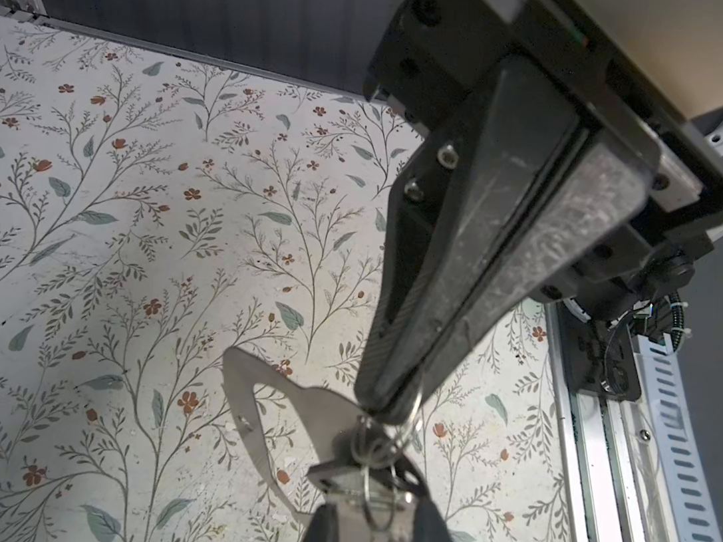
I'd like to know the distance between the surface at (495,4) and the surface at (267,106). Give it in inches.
20.0 inches

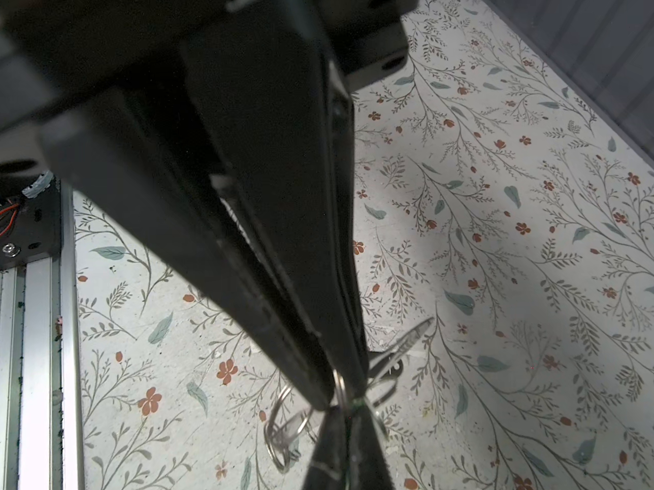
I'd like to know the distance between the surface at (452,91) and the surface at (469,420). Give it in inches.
16.5 inches

